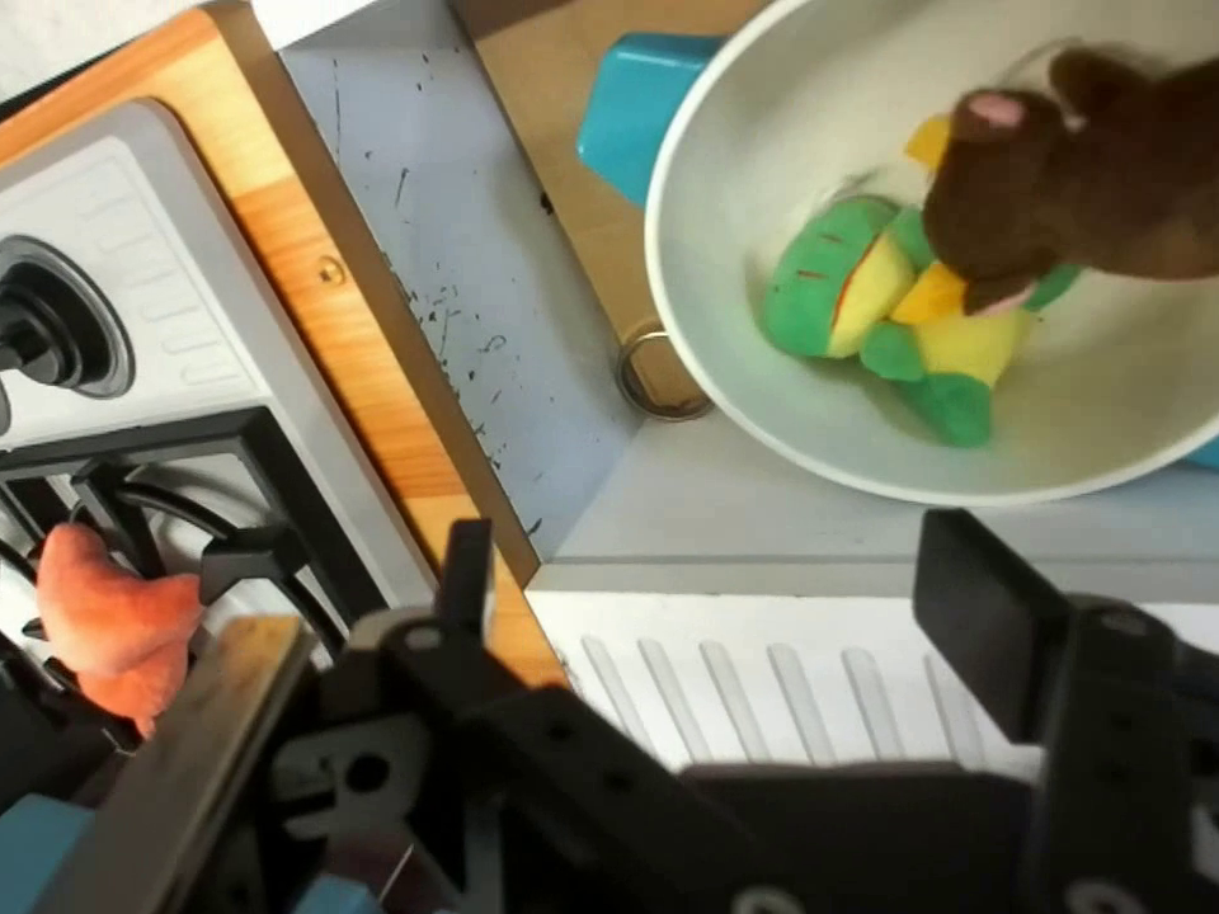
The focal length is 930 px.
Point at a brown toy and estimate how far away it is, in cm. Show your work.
Location: (1121, 166)
Opposite edges: (1098, 51), (1132, 276)
Apparent span = √((1132 - 1098)² + (276 - 51)²) = 228 px
True span ≈ 4.5 cm
Depth = focal length × true span / apparent span = 930 × 4.5 / 228 = 18.4 cm
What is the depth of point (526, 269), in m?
0.278
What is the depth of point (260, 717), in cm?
10.0
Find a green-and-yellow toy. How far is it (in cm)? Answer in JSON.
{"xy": [855, 286], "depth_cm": 22.6}
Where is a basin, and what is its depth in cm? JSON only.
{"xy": [455, 272], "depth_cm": 25.2}
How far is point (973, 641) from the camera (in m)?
0.137
